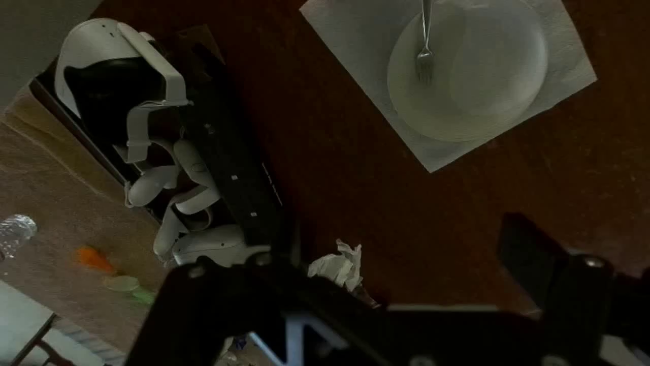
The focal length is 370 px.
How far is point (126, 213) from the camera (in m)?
0.81
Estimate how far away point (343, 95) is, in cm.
60.4
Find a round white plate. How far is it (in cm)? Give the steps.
Pixel: (488, 42)
Edges: (388, 70), (546, 70)
Size in pixels = 546 − 388 = 158 px
True size ≈ 21.8 cm
Depth = focal length × true size ÷ size in pixels = 370 × 21.8 ÷ 158 = 51.1 cm
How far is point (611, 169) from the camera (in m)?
0.63
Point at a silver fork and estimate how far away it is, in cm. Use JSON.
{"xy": [425, 56], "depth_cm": 54.0}
